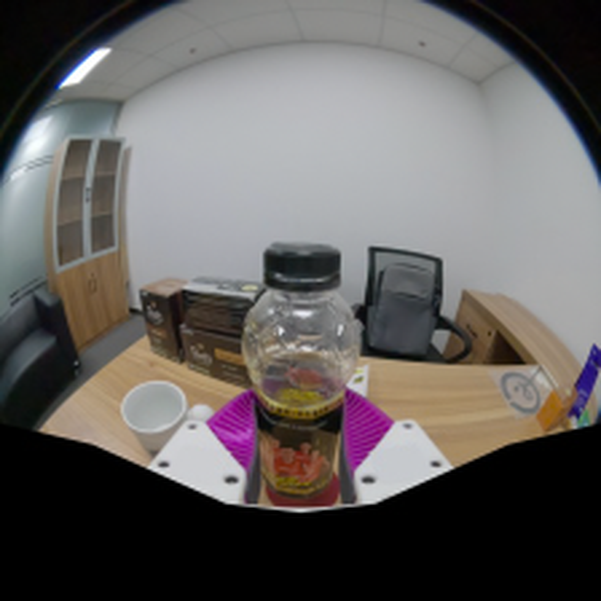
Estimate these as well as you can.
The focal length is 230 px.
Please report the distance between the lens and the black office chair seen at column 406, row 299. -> 0.99 m
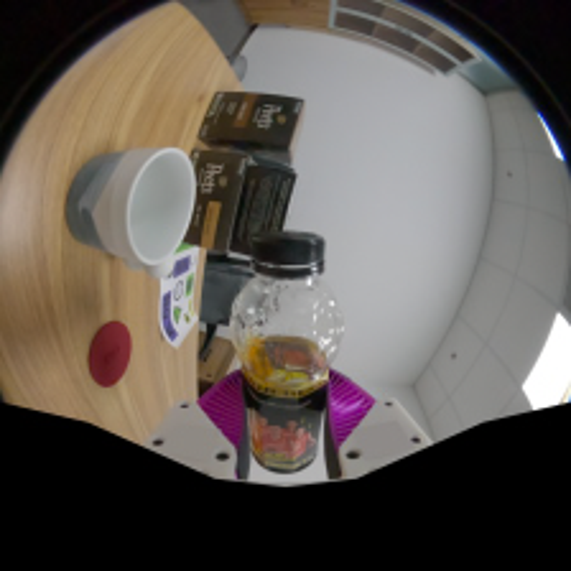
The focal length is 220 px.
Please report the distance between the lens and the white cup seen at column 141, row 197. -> 0.16 m
